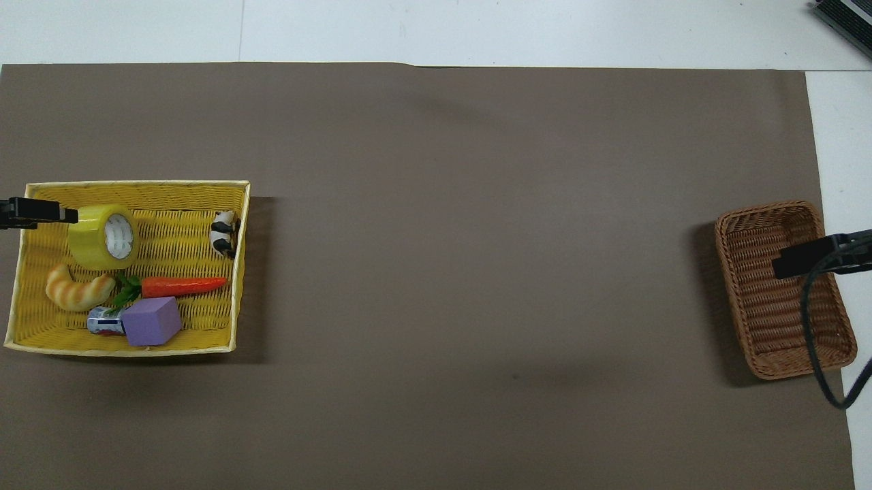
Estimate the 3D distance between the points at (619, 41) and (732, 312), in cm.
57.0
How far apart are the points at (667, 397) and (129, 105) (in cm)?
117.1
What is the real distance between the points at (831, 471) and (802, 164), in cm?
56.4
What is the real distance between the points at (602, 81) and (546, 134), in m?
0.161
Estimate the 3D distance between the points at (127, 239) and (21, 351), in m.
0.256
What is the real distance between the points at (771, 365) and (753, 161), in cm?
38.4
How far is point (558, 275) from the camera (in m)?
0.879
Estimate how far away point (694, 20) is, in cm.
95.8
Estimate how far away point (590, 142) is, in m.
0.917
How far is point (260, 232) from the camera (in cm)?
88.2
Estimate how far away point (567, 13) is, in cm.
96.1
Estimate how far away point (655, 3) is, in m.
0.963
